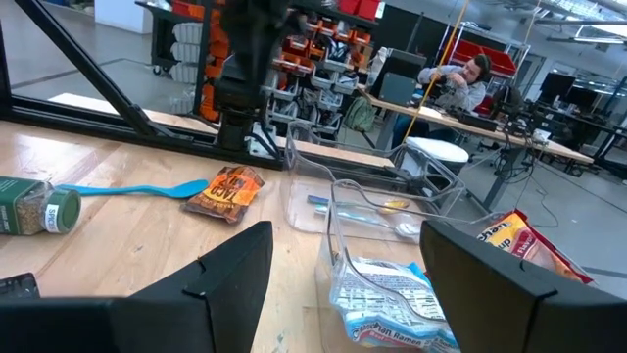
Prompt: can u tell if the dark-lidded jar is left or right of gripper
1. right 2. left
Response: 2

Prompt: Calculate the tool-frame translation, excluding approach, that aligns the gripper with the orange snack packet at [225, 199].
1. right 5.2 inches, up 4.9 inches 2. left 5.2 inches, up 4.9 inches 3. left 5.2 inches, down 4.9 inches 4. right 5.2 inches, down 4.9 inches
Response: 3

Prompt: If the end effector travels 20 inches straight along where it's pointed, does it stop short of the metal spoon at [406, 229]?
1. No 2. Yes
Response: 1

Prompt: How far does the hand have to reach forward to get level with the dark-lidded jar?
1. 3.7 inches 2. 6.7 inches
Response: 2

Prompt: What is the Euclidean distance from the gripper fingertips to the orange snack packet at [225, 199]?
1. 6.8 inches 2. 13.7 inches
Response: 2

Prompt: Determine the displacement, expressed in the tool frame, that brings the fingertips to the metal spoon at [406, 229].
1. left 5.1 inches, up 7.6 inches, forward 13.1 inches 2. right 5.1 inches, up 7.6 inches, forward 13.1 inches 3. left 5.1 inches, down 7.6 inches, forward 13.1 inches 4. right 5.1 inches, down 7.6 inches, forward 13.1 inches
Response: 4

